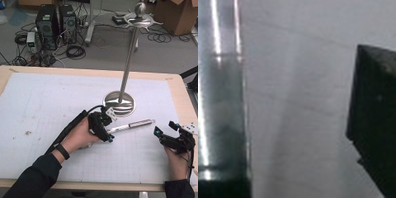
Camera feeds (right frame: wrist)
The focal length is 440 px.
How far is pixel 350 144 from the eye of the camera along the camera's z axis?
0.409ft

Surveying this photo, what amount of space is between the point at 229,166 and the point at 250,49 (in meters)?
0.036

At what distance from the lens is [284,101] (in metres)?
0.122

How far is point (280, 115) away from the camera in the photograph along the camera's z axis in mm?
121

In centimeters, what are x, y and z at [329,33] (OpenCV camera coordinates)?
(0.9, -1.8, 12.9)

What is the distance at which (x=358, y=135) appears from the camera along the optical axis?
103mm

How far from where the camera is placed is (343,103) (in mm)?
126

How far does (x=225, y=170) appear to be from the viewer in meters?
0.099

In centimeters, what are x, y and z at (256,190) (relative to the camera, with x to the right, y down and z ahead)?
(-1.1, 2.3, 11.7)

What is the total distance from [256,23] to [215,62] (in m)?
0.022

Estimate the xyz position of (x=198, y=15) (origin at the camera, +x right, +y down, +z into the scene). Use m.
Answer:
(-0.024, -0.021, 0.109)

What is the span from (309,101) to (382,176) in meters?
0.036

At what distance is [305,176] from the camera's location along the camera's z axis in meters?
0.120

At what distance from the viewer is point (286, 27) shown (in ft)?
0.413

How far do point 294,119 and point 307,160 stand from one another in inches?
0.43

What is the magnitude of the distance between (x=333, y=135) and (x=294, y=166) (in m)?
0.013

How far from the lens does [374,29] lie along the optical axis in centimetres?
13.2
